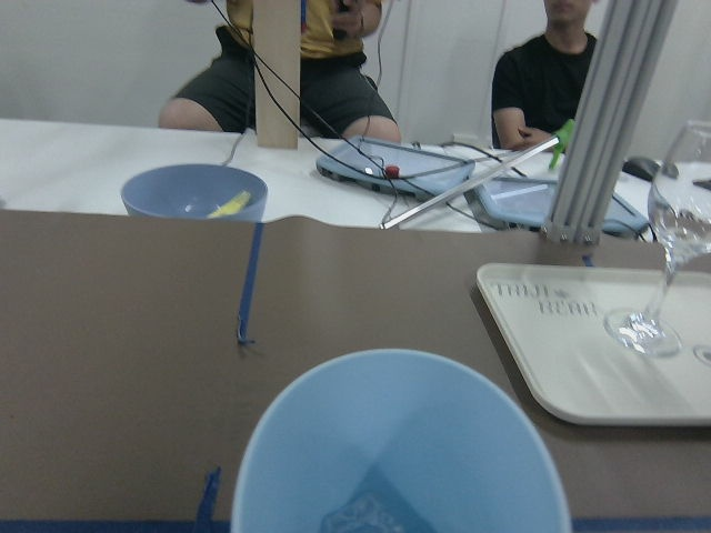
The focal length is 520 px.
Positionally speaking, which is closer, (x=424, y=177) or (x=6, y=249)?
(x=6, y=249)

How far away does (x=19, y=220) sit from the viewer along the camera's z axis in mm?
589

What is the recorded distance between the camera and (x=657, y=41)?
0.54m

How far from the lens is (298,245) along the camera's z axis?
0.59 meters

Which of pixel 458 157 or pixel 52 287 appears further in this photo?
pixel 458 157

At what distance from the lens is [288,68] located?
110.6cm

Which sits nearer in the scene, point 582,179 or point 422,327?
point 422,327

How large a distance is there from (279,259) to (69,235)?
23.5 cm

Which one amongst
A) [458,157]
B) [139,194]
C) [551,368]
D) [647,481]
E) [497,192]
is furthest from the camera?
[458,157]

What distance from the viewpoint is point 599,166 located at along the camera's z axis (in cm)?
60.4

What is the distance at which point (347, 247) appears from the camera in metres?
0.60

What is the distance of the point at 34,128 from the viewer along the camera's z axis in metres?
1.16

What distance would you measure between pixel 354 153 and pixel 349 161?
0.05 meters

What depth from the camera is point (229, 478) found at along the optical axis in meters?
0.33

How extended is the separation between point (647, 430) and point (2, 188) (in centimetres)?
100.0

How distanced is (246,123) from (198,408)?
1114mm

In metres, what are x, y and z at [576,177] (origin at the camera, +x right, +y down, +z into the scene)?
(0.262, -0.110, 0.615)

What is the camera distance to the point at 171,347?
431mm

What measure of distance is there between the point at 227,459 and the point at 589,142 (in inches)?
20.21

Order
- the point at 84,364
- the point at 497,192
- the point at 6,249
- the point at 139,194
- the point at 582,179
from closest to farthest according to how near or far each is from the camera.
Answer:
1. the point at 84,364
2. the point at 6,249
3. the point at 582,179
4. the point at 139,194
5. the point at 497,192

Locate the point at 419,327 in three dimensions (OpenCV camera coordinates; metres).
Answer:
(0.059, 0.054, 0.484)

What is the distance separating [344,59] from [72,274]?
3.973 feet

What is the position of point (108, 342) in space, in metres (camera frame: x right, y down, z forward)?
(-0.205, 0.061, 0.428)
